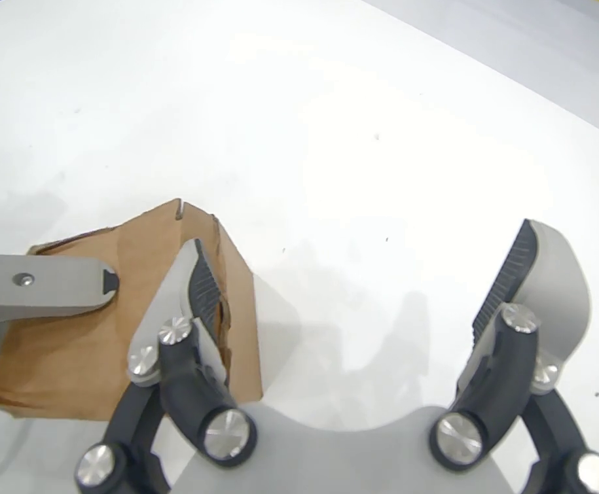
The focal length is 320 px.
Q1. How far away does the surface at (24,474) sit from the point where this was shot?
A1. 182 mm

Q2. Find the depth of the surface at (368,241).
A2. 236 mm

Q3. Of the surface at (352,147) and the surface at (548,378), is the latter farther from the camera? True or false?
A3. False

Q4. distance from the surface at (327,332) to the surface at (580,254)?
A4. 214 mm

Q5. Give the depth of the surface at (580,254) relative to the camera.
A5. 226 mm

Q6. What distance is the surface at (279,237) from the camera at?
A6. 240 mm

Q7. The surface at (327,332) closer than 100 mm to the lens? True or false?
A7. False

